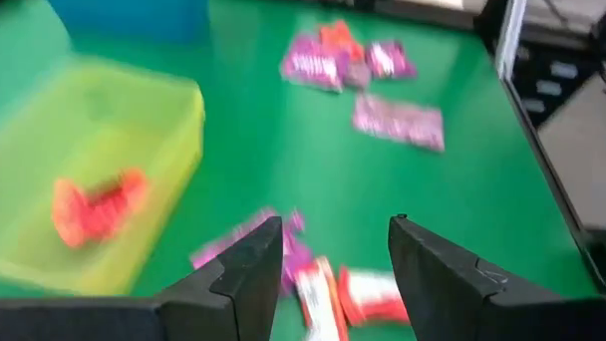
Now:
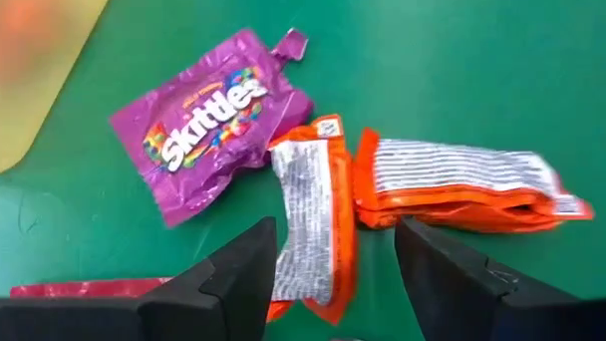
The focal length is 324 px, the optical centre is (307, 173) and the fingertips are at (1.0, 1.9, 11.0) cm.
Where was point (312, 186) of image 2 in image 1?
[319, 299]
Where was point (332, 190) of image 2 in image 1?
[330, 301]
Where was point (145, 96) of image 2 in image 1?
[210, 244]
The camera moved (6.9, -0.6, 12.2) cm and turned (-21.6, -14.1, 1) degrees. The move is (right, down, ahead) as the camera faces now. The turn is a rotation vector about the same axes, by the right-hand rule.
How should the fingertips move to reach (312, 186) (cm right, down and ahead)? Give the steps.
Same point in image 1: (319, 299)
Lens distortion: small
With the camera's turn undone = (319, 299) rotated by (21.6, 14.1, -1) degrees = (400, 172)
Parallax in x = 400 - 312 = 88 px
Pixels from centre = 400 - 307 = 93 px
Depth = (focal length · move right - pixels from centre · move ahead) / parallax = (324 · 6.9 - 93 · 12.2) / 88 = (2235.6 - 1134.6) / 88 = 1101 / 88 = 12.5 cm
Right of the camera = (x - centre x) · depth / focal length = (312 - 307) · 12.5 / 324 = 0.2 cm
Down from the camera = (y - centre y) · depth / focal length = (186 - 173) · 12.5 / 324 = 0.5 cm
From the fingertips = (right, down, depth) - fingertips = (0.2, 0.5, 12.5) - (1.0, 1.9, 11.0) = (-0.8, -1.4, 1.5) cm
Would closing now pinch that exact spot? no
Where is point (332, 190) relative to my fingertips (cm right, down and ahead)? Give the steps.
Same point in image 1: (330, 301)
Lens distortion: small
With the camera's turn undone = (330, 301) rotated by (21.6, 14.1, -1) degrees = (411, 174)
Parallax in x = 411 - 332 = 79 px
Pixels from centre = 411 - 307 = 104 px
Depth = (focal length · move right - pixels from centre · move ahead) / parallax = (324 · 6.9 - 104 · 12.2) / 79 = (2235.6 - 1268.8) / 79 = 966.8 / 79 = 12.2 cm
Right of the camera = (x - centre x) · depth / focal length = (332 - 307) · 12.2 / 324 = 0.9 cm
Down from the camera = (y - centre y) · depth / focal length = (190 - 173) · 12.2 / 324 = 0.6 cm
From the fingertips = (right, down, depth) - fingertips = (0.9, 0.6, 12.2) - (1.0, 1.9, 11.0) = (-0.1, -1.3, 1.2) cm
Would closing now pinch that exact spot? no
